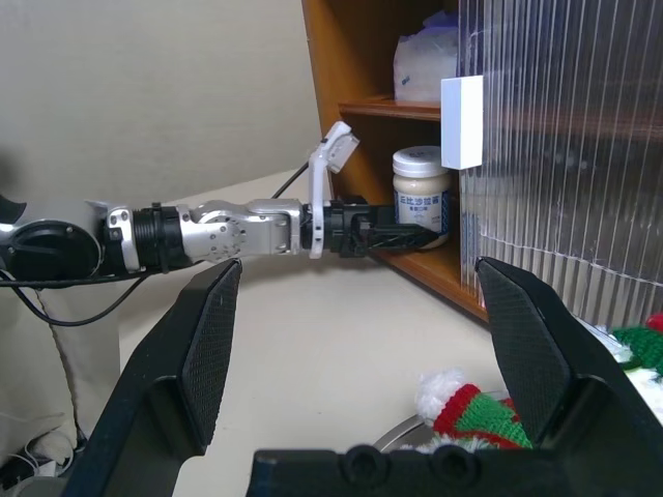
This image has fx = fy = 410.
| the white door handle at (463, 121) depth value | 260 mm. |
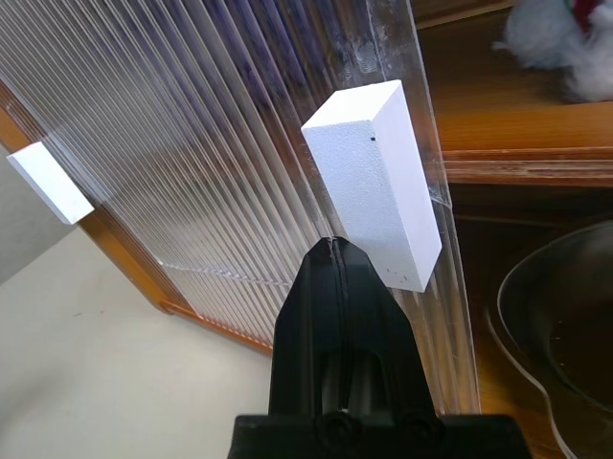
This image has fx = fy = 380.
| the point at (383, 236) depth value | 94 mm. |
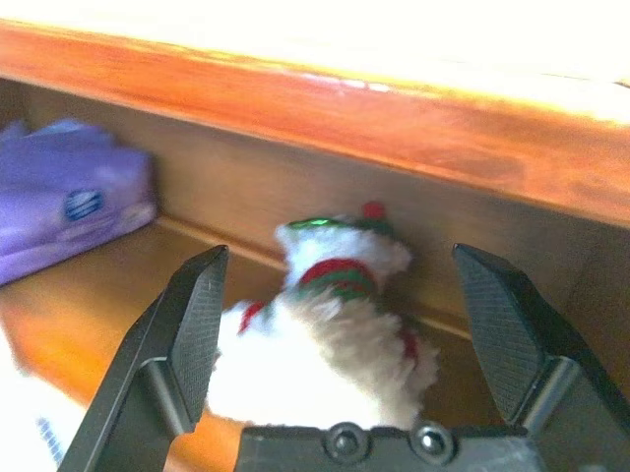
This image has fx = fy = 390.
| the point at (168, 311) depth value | 79 mm. |
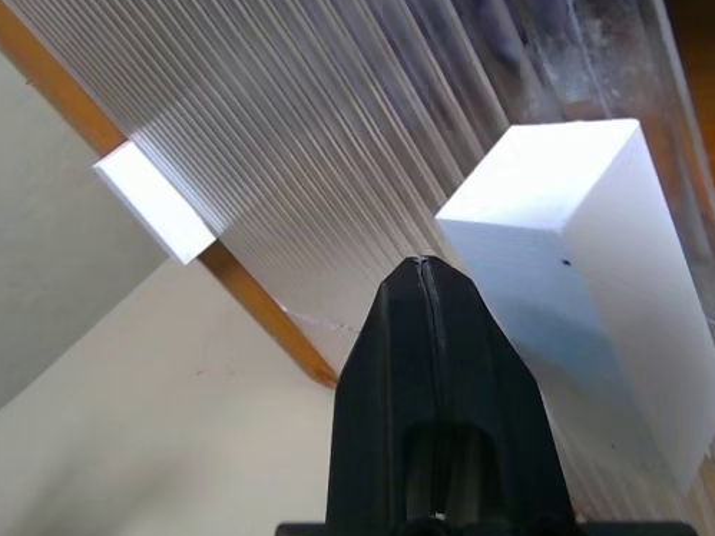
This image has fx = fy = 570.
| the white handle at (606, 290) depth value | 71 mm. |
